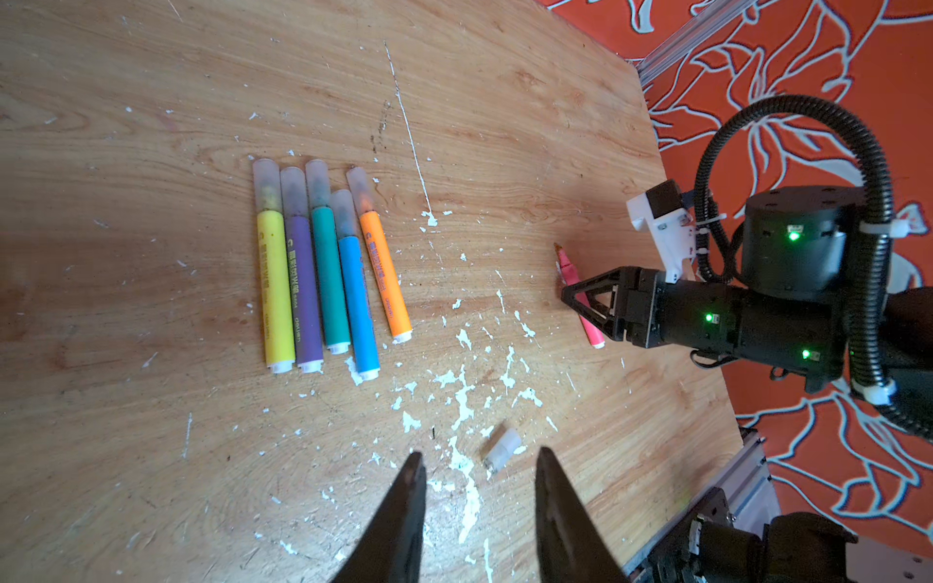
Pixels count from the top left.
<question>Would turning the camera right reduce the error in centring the slim yellow marker pen near x=270, y=221?</question>
<answer>no</answer>
<question>The slim yellow marker pen near x=270, y=221 never gets reached by a sideways scan starting at the image centre if the scan goes which way, right or left?</question>
<answer>right</answer>
